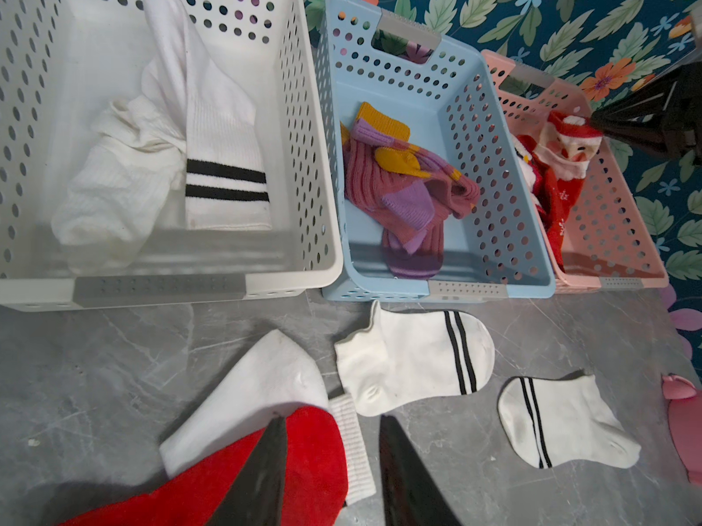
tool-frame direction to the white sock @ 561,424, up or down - down
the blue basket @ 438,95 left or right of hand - right
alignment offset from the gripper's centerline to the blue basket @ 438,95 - right by 5.5 inches, up by 3.9 inches
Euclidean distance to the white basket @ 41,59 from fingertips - 12.8 inches
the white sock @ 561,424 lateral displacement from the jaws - right by 9.8 inches
